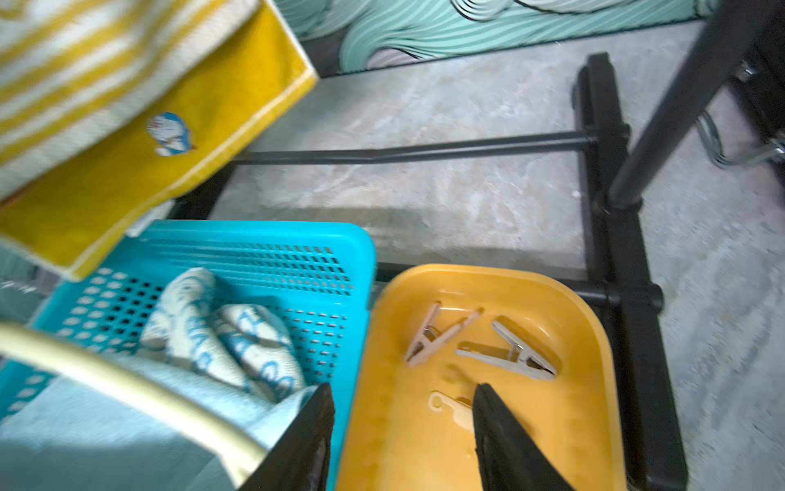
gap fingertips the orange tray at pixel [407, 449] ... 17.4cm
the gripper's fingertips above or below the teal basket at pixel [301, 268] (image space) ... below
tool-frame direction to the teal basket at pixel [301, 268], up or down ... down
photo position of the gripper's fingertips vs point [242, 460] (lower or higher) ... higher
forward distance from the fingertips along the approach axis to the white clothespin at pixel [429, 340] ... 13.1cm
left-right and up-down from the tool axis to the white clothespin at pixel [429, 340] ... right: 2.6cm and down: 10.3cm
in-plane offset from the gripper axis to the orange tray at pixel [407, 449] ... right: 0.5cm and down: 15.9cm
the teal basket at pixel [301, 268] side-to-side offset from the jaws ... left: 10.0cm
